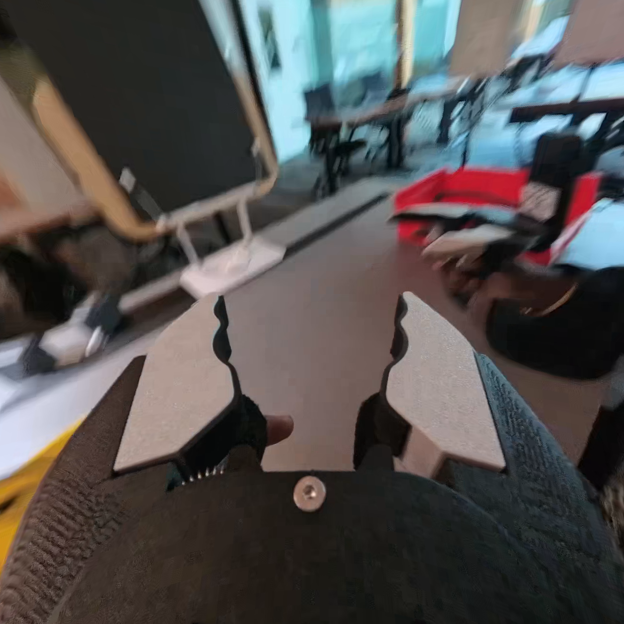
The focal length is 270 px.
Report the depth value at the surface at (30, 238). About 5.4 ft
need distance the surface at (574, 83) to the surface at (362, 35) About 15.2 ft
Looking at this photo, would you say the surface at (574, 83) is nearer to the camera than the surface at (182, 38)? No
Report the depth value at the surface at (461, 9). About 3.7 ft
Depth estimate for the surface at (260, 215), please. About 9.5 ft
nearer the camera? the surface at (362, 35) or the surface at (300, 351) The surface at (300, 351)
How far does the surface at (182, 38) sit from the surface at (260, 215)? About 8.3 ft
